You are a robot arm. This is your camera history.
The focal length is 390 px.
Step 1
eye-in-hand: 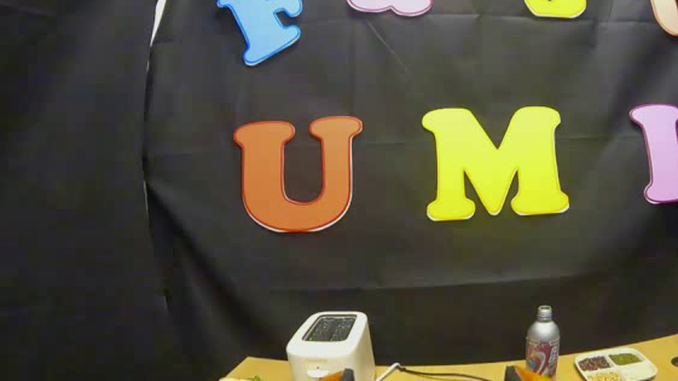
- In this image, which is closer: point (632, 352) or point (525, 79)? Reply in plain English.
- Point (632, 352) is closer.
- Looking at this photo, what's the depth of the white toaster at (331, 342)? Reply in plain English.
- About 59.9 centimetres from the camera.
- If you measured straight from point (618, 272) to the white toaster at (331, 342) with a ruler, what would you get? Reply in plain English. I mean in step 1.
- Approximately 69.9 centimetres.
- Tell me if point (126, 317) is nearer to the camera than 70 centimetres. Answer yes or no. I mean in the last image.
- no
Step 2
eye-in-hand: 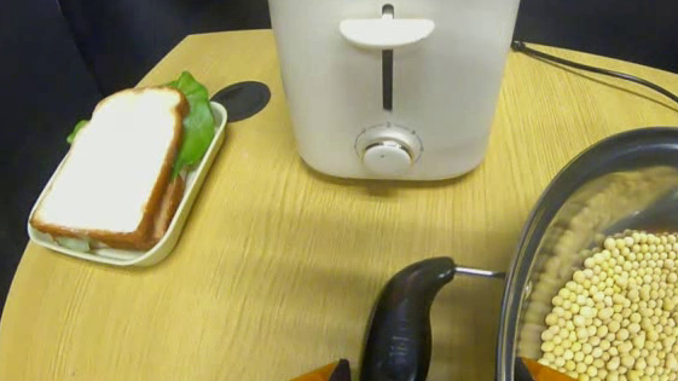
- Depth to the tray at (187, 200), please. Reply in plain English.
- Approximately 22.0 centimetres.
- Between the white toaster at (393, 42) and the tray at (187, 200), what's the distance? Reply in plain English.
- Somewhere around 15.4 centimetres.
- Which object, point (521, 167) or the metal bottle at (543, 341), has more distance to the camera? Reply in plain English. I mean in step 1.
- Point (521, 167), by depth.
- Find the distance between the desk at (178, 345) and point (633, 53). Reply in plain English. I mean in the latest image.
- Approximately 62.6 centimetres.
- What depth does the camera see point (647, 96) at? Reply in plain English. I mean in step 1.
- Somewhere near 74.1 centimetres.
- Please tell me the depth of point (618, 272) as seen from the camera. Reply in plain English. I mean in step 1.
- About 73.3 centimetres.
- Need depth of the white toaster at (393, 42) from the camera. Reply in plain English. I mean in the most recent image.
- The camera is 13.6 centimetres from the white toaster at (393, 42).
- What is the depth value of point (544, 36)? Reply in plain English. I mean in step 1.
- About 82.5 centimetres.
